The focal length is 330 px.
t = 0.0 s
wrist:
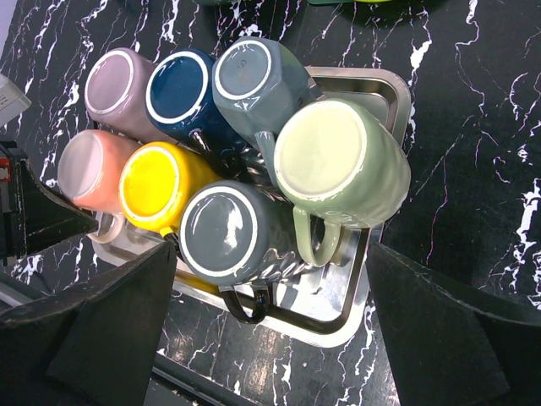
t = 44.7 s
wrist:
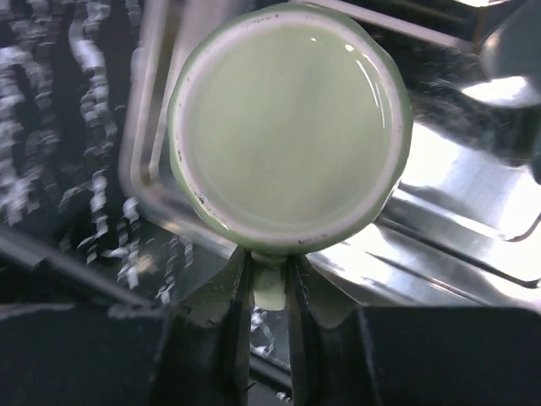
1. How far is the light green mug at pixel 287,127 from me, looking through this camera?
101 mm from the camera.
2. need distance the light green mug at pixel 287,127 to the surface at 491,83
About 138 mm, straight-line.
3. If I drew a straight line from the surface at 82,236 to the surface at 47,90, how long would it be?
Around 123 mm, point to point.
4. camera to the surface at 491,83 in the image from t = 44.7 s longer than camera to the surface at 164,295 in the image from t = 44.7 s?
No
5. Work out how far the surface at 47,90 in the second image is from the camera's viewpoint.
Estimated at 259 mm.
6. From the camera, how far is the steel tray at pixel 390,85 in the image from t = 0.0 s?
Somewhere near 299 mm.
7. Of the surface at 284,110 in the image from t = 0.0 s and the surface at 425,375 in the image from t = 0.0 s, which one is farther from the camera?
The surface at 284,110 in the image from t = 0.0 s is deeper.
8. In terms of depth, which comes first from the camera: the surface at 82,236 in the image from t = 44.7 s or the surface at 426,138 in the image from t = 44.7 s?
The closer one is the surface at 426,138 in the image from t = 44.7 s.
